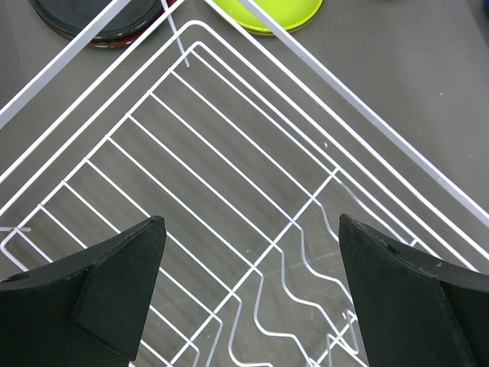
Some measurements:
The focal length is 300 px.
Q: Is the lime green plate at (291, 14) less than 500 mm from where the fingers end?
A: yes
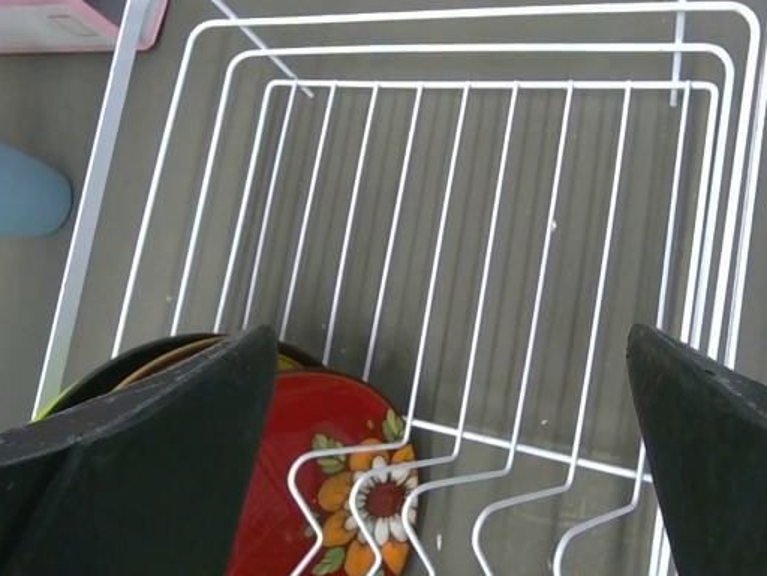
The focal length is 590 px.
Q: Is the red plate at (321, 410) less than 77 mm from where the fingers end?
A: no
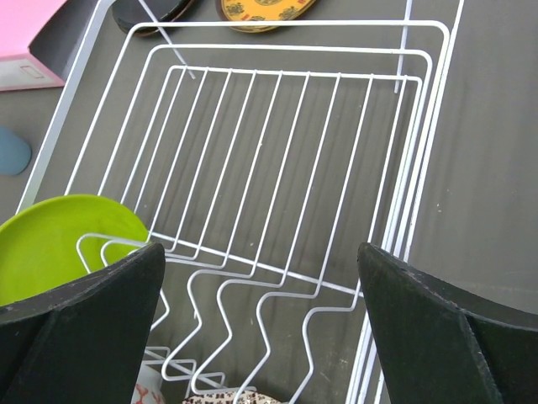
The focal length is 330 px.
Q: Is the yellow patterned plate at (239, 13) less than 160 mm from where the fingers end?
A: no
